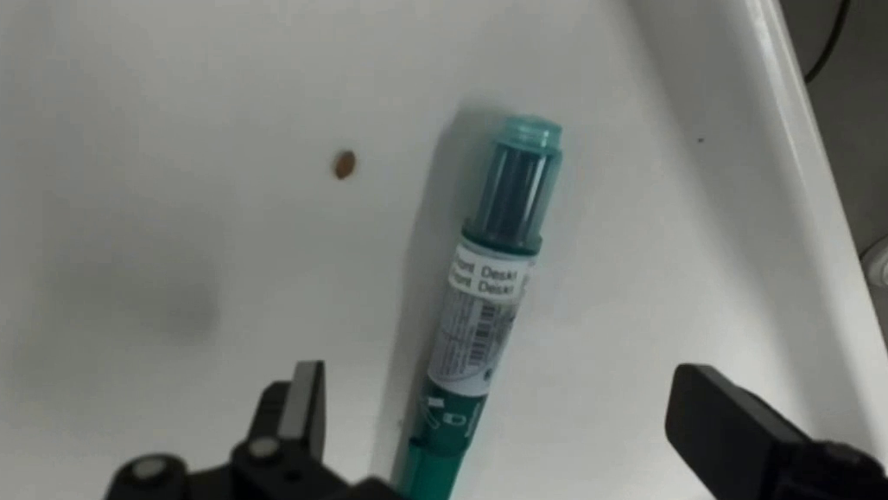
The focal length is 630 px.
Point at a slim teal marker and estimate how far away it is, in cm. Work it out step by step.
Location: (498, 243)
Endpoints: (443, 301), (512, 326)
Span in the image = sqrt((512 - 443)^2 + (326 - 301)^2) = 73 px
Actual span ≈ 2.0 cm
Depth = focal length * actual span / span in the image = 630 * 2.0 / 73 = 17.3 cm
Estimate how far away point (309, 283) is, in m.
0.19
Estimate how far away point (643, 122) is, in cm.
18.3
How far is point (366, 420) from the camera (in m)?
0.21
